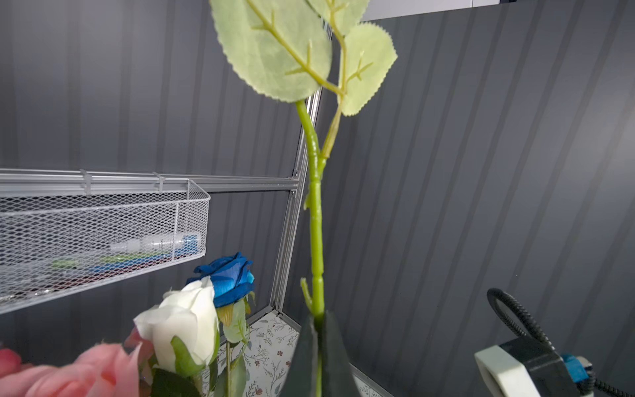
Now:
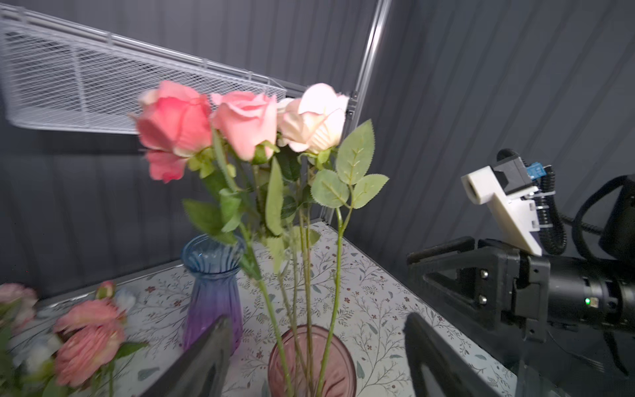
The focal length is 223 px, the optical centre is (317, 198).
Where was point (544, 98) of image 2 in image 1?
[469, 185]
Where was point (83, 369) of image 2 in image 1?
out of view
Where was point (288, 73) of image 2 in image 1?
[216, 161]
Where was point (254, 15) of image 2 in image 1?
[165, 115]
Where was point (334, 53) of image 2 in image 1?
[268, 139]
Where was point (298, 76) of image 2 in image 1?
[229, 164]
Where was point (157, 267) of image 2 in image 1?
out of view
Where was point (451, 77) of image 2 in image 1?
[385, 162]
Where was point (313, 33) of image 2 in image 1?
[242, 124]
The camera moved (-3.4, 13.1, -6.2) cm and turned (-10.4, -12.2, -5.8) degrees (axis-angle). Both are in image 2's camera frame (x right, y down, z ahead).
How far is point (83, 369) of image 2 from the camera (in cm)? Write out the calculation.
Match in image 1: out of view, so can't triangulate
Depth by eye ≈ 31.4 cm
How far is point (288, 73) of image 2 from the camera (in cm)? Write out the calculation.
Match in image 1: (216, 161)
Lens distortion: small, but non-square pixels can throw off triangulation
Depth by eye ≈ 60.3 cm
